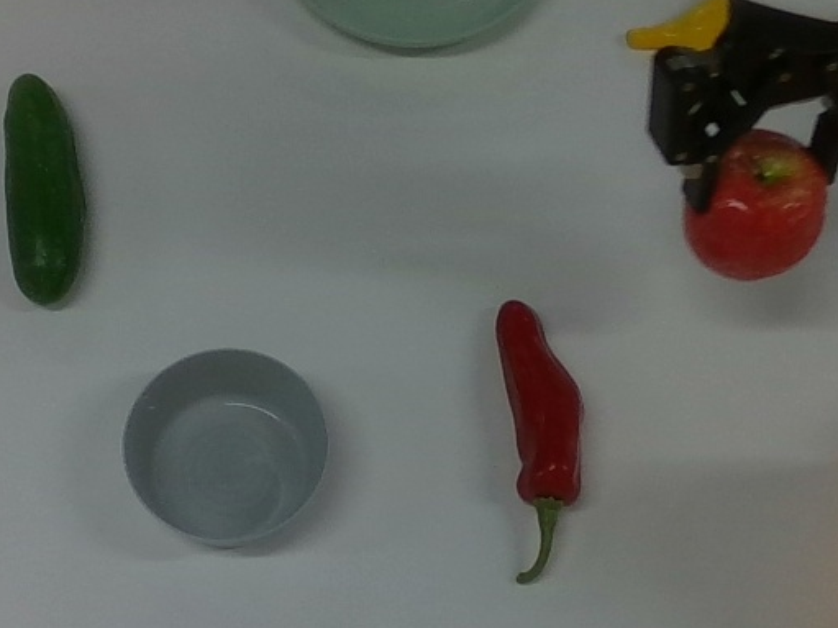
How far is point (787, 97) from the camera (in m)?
0.748
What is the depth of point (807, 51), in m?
0.695
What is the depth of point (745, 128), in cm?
74.9
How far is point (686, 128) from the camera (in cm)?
74.4
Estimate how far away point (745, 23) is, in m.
0.706
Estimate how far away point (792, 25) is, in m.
0.686
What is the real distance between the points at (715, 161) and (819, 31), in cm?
10.2
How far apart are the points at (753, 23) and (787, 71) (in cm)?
3.8
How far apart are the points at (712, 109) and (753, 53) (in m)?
0.048
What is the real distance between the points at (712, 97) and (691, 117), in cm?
3.1
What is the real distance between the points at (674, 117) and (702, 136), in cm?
3.7
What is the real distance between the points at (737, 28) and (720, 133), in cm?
6.1
